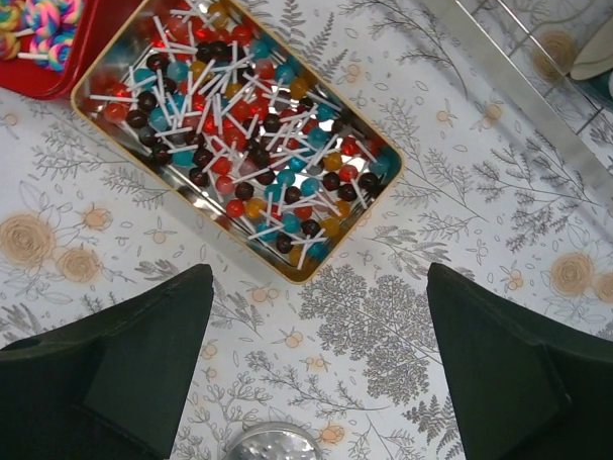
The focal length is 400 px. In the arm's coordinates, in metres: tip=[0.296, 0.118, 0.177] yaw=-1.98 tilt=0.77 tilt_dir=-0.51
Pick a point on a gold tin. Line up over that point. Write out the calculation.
Gold tin: at (128, 48)
Where the gripper would land: (303, 227)
Error right in the picture ~ -0.115 m
Error up in the picture ~ 0.120 m
Picture right, in the arm's axes = (cos(yaw), sin(yaw)) = (cos(-1.98), sin(-1.98)) = (-0.398, -0.917)
Picture up, in the arm's axes = (-sin(yaw), cos(yaw)) = (0.917, -0.398)
Move = error right * picture right + error up * picture up = -0.115 * (-0.398, -0.917) + 0.120 * (0.917, -0.398) = (0.156, 0.058) m
Goal = tip + move = (0.296, 0.118) + (0.156, 0.058) = (0.452, 0.176) m
Distance to move = sqrt(0.156**2 + 0.058**2) = 0.166 m
Lined up before the move (within 0.02 m)? 0.166 >= 0.02, so no
